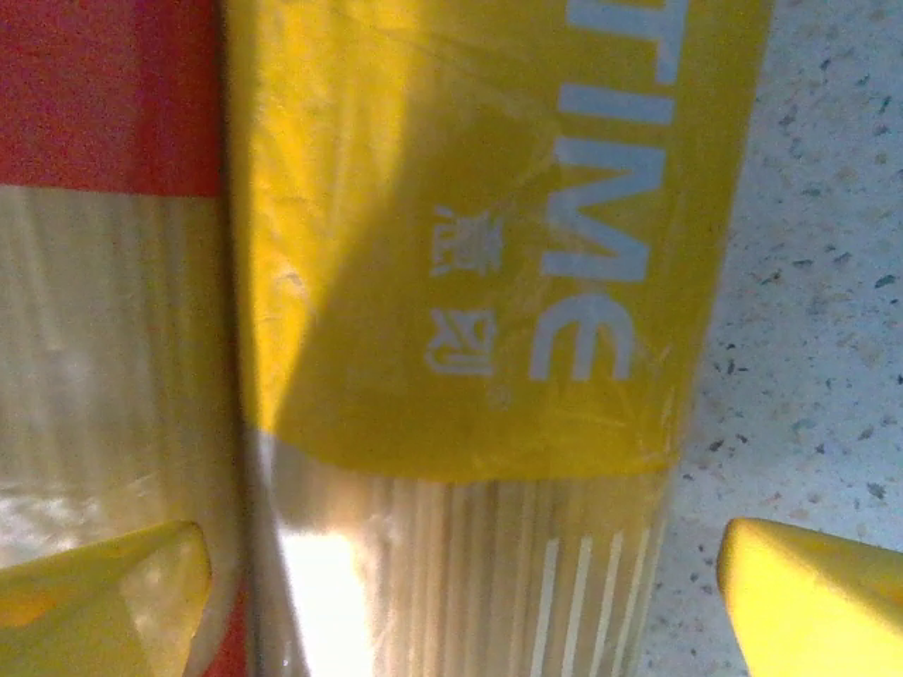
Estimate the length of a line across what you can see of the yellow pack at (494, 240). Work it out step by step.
Actual size: about 6.9 cm
Endpoints: (239, 240), (723, 240)
Apparent size = 723 - 239 = 484 px
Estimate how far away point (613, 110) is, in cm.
6.6
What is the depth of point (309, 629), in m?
0.093
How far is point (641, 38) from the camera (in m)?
0.064
